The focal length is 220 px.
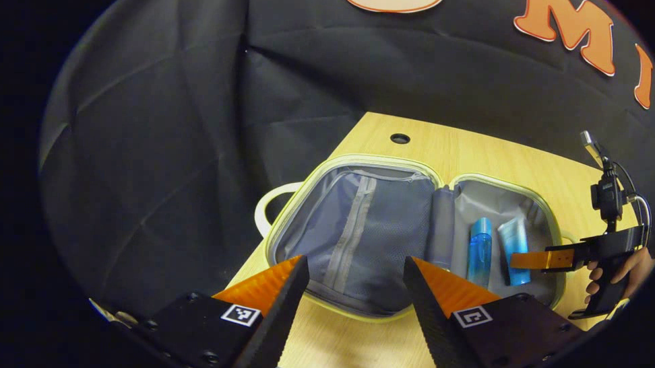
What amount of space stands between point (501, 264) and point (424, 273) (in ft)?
0.834

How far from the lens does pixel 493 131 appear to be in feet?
1.575

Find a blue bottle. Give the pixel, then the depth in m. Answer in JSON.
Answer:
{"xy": [479, 251], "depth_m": 0.249}

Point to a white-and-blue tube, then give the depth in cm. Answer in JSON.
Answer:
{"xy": [512, 239], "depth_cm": 23.4}

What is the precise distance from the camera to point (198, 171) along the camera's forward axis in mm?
587

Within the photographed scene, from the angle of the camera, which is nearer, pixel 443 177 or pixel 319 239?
pixel 319 239

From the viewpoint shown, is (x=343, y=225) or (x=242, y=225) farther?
(x=242, y=225)

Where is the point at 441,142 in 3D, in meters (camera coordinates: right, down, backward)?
(0.318, -0.131, -0.529)

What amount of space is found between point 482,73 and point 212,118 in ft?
2.523

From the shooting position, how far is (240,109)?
64.1 centimetres

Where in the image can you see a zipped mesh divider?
(359, 218)

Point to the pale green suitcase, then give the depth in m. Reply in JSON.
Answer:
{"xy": [372, 159], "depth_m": 0.400}

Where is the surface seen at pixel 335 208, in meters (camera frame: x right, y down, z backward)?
(0.012, 0.047, -0.357)

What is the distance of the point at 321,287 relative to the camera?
25.1 centimetres

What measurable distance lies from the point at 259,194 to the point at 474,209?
0.759m

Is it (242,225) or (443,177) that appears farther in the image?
(242,225)

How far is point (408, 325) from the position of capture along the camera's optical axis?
0.215 meters

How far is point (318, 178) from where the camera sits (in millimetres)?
381

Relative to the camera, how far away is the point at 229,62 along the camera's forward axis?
50.6 cm

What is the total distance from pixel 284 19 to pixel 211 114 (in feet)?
1.253

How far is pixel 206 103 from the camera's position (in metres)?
0.516
